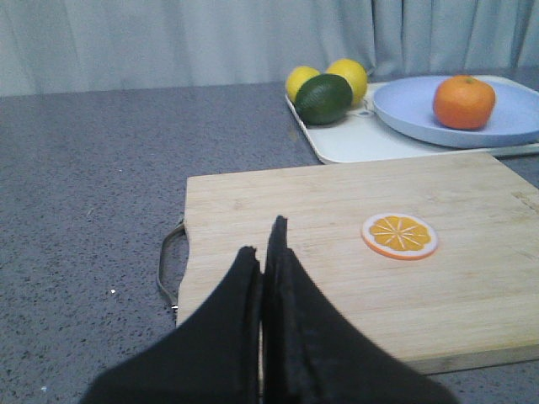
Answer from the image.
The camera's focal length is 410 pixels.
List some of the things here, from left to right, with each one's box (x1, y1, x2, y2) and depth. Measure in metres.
wooden cutting board: [179, 153, 539, 373], 0.272 m
white tray: [286, 76, 539, 164], 0.542 m
yellow lemon: [286, 66, 320, 103], 0.616 m
green avocado: [295, 73, 353, 125], 0.544 m
yellow lemon: [326, 58, 368, 106], 0.607 m
orange slice: [362, 213, 438, 260], 0.328 m
light blue plate: [373, 76, 539, 148], 0.635 m
orange fruit: [433, 75, 496, 130], 0.510 m

